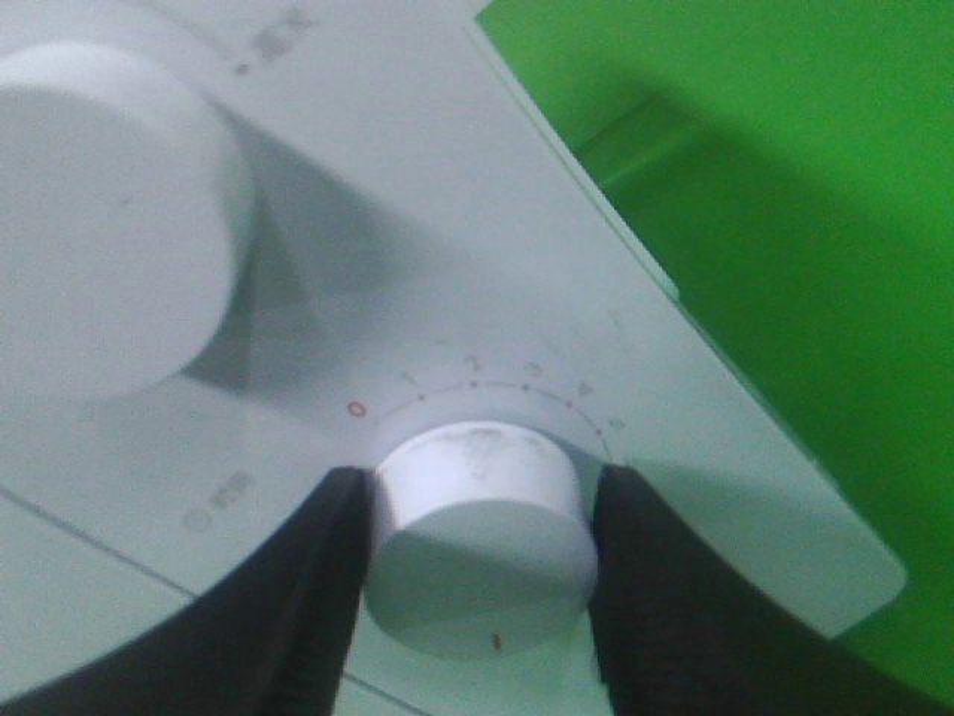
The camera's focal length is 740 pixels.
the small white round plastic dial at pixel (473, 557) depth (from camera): 4.2 inches
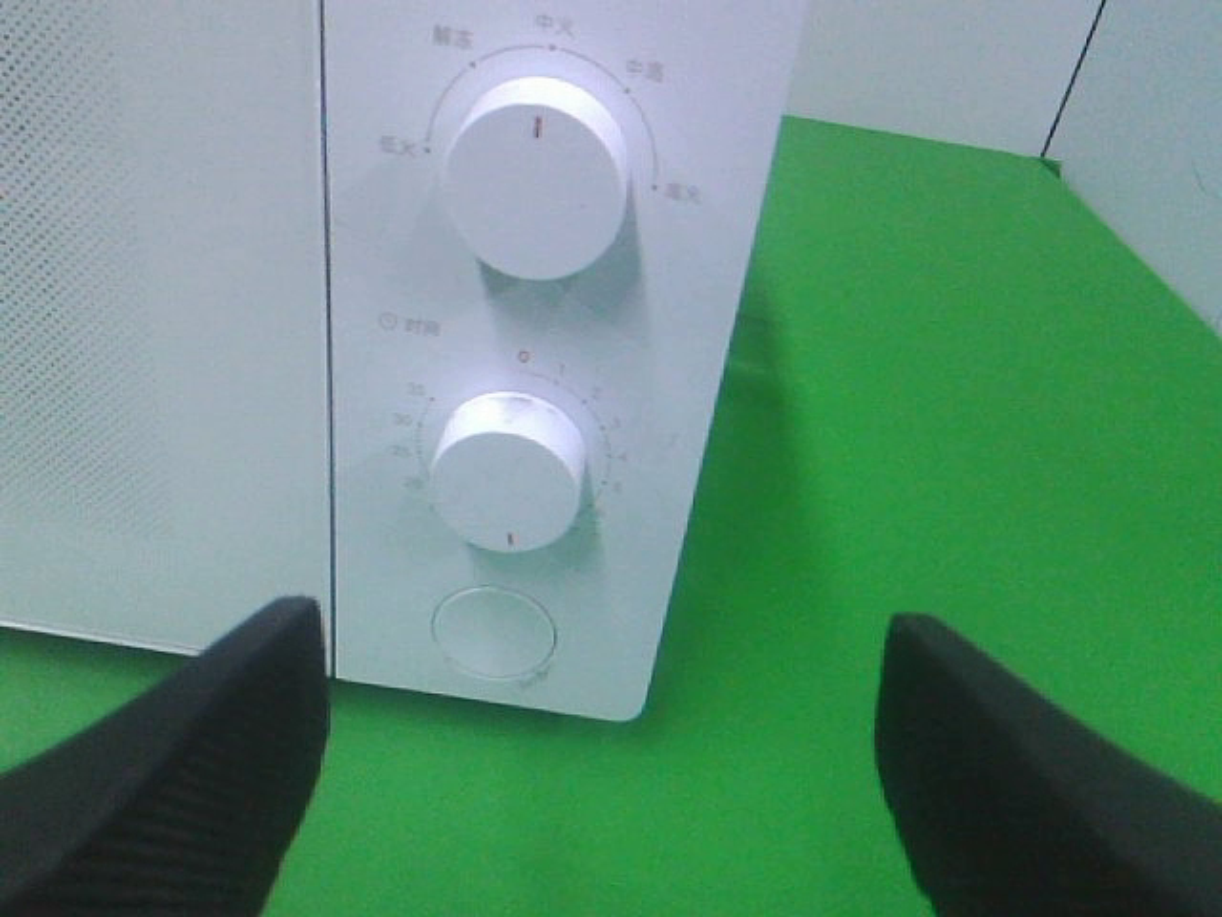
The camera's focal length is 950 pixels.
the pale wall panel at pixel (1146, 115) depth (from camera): 29.9 inches
